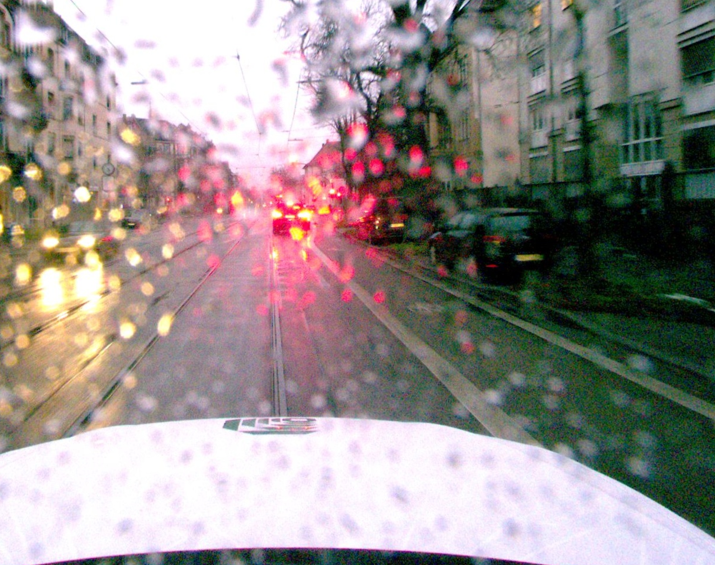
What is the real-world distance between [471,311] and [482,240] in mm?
3289

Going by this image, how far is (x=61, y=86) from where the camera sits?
41349 millimetres

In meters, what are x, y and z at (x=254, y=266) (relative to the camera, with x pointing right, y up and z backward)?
(-2.68, 0.39, -14.14)

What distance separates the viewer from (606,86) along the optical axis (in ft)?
84.9

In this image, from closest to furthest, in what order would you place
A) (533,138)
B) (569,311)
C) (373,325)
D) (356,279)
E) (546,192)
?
(373,325)
(569,311)
(356,279)
(546,192)
(533,138)

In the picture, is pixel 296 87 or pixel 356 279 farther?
pixel 296 87

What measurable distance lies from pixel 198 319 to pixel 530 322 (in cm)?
446

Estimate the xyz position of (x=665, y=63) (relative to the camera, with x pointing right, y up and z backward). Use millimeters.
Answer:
(11190, 8156, -22574)

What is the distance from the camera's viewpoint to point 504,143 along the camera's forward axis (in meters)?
42.4

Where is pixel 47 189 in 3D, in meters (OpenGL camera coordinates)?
(-23.77, 6.81, -39.79)

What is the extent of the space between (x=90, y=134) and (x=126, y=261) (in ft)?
135

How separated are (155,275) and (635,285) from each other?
901 cm

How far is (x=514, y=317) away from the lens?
28.1 ft

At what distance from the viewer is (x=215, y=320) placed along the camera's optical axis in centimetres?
754

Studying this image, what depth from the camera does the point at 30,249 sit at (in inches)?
848

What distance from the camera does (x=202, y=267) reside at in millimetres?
13787

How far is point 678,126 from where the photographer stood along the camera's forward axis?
2244 cm

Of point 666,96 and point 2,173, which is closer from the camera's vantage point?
point 666,96

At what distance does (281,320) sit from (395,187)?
34.1 meters

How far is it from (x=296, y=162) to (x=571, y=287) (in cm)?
5156

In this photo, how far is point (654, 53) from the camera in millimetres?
22946

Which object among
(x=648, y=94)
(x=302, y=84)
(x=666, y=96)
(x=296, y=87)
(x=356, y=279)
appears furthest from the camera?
(x=296, y=87)

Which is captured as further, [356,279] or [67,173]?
[67,173]
